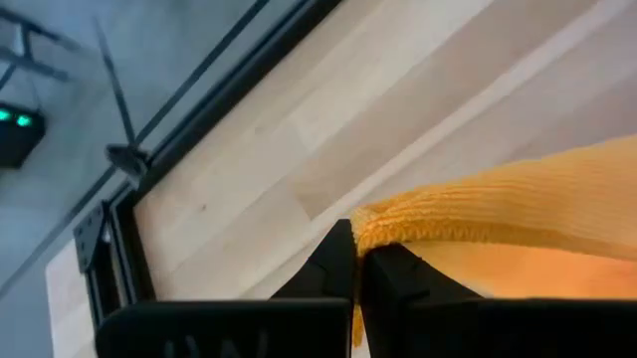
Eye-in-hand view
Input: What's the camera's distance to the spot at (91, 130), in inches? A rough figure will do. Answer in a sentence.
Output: I'd estimate 86 inches.
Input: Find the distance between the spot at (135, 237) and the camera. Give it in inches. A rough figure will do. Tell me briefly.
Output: Estimated at 14 inches.
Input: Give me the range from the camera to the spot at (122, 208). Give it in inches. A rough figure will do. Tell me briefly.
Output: About 14 inches.
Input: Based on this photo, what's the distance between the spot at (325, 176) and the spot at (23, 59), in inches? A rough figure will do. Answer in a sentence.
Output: It comes to 126 inches.
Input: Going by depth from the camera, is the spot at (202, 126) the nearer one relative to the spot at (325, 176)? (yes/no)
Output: no
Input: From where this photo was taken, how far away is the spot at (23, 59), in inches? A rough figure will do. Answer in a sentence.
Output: The depth is 93 inches.
